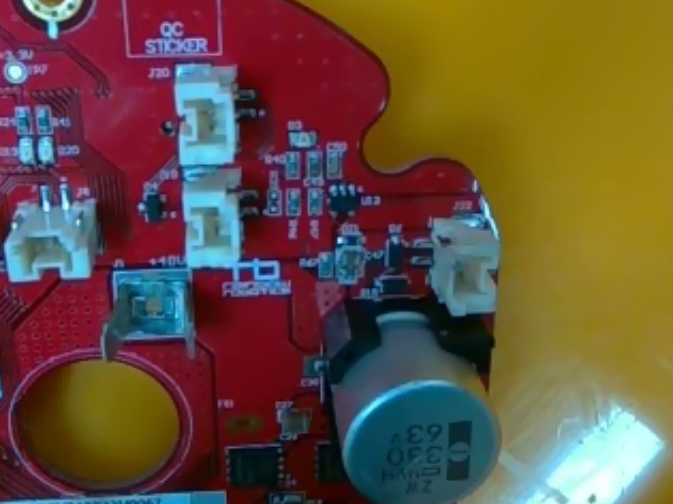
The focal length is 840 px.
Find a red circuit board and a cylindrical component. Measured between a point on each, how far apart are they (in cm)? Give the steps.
Red circuit board: at (107, 103), depth ≈ 8.7 cm
Cylindrical component: at (407, 421), depth ≈ 8.5 cm
Difference in the image plane ≈ 4.5 cm
Depth difference = 8.7 − 8.5 = 0.2 cm
Total distance = √(difference in the image plane² + depth difference²) = √(4.5² + 0.2²) = 4.5 cm
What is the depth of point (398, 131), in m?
0.100
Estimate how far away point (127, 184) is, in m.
0.090
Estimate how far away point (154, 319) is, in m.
0.094
